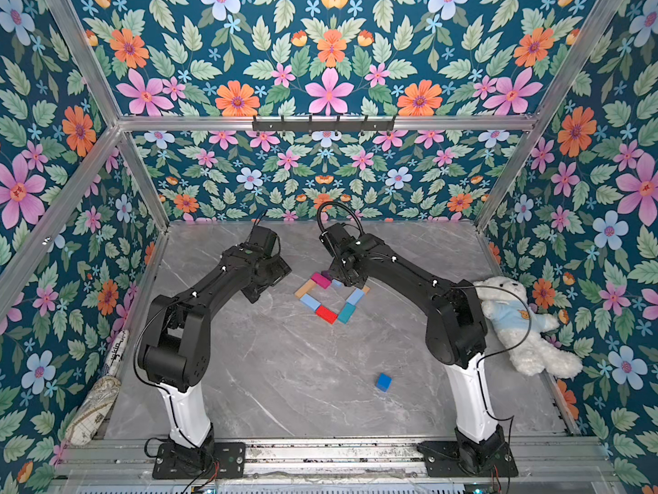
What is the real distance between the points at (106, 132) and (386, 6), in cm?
78.1
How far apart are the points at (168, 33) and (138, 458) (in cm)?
99.1
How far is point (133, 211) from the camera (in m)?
1.084
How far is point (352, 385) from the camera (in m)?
0.864
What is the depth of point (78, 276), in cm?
83.8
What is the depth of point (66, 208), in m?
0.737
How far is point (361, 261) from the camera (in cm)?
69.0
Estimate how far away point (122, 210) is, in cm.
102.5
